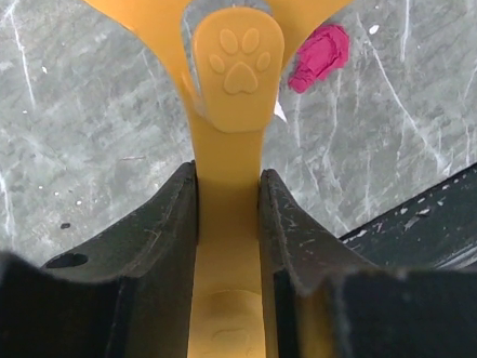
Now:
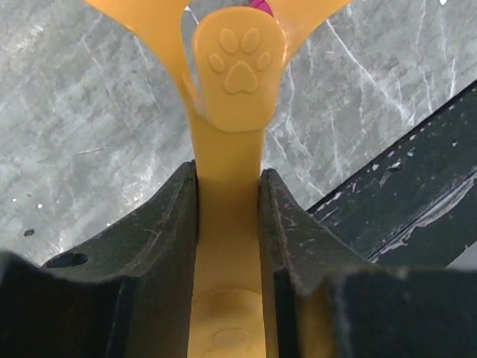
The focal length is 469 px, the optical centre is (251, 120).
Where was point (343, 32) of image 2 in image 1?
[393, 77]
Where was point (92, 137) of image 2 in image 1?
[137, 145]
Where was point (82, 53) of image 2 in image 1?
[140, 65]
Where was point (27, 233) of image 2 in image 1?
[64, 225]
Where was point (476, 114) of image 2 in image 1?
out of view
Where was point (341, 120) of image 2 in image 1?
[377, 161]
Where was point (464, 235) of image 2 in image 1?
out of view
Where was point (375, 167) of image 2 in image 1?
[404, 210]
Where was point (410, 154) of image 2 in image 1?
[440, 203]
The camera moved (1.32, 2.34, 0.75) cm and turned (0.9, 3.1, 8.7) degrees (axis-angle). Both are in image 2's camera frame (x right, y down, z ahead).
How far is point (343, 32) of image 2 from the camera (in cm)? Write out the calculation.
In image 1: (393, 77)
Lens distortion: small
With the camera's turn undone = (393, 77) rotated by (-0.9, -3.1, -8.7) degrees = (358, 66)
Parallax in y = 66 − 32 = 34 px
Pixels from centre = 66 − 120 = -54 px
Depth = (focal length × move down − pixels from centre × move ahead) ÷ parallax = (469 × 2.34 − (-54) × 0.75) ÷ 34 = (1097.46 − (-40.5)) ÷ 34 = 1137.96 ÷ 34 = 33.5 cm
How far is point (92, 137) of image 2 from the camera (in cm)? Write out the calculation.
In image 1: (137, 145)
Lens distortion: small
With the camera's turn undone = (137, 145) rotated by (-0.9, -3.1, -8.7) degrees = (115, 172)
Parallax in y = 172 − 137 = 35 px
Pixels from centre = 172 − 120 = 52 px
Depth = (focal length × move down − pixels from centre × move ahead) ÷ parallax = (469 × 2.34 − 52 × 0.75) ÷ 35 = (1097.46 − 39) ÷ 35 = 1058.46 ÷ 35 = 30.2 cm
